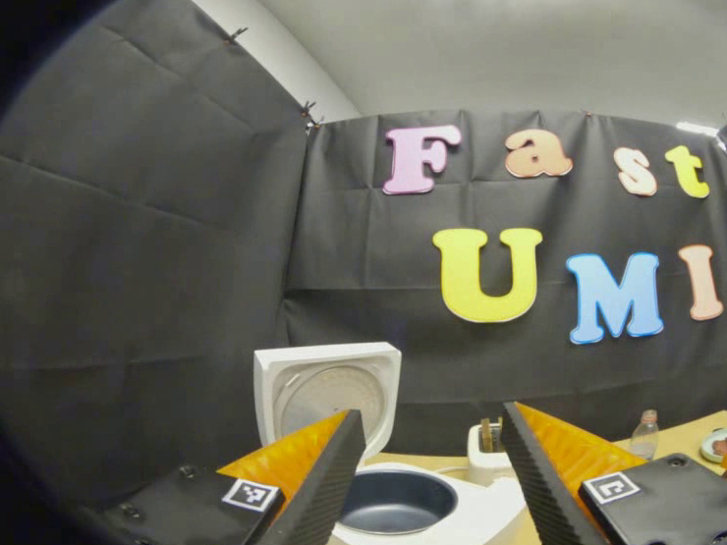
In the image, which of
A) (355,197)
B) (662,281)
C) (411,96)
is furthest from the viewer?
(411,96)

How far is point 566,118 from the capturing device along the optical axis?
36.58 inches

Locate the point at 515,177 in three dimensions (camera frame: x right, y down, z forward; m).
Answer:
(0.520, -0.388, 0.961)

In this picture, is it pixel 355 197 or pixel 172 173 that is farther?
pixel 355 197

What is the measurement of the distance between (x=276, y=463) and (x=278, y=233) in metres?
1.141

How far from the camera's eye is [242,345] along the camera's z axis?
93.6cm

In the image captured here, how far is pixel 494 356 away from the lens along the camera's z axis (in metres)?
0.850

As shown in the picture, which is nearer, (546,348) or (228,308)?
(546,348)

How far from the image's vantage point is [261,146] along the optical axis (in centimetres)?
105.6

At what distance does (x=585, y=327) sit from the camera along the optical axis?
2.514 ft

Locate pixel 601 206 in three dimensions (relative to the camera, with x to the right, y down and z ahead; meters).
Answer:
(0.795, -0.264, 0.817)

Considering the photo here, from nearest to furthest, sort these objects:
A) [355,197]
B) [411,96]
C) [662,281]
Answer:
1. [662,281]
2. [355,197]
3. [411,96]

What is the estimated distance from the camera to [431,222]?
1.026 metres

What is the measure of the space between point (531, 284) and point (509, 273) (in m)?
0.083

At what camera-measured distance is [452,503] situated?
0.347m

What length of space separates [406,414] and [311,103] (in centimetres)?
162.0

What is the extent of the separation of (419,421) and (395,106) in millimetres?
3100

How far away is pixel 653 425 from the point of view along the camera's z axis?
296 millimetres

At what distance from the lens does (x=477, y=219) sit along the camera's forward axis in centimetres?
97.4

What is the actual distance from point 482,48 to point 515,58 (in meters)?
0.284

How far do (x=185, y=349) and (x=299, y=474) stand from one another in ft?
2.621

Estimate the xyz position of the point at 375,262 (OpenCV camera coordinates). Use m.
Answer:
(0.040, -0.037, 1.044)

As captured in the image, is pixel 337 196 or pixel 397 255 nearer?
pixel 397 255
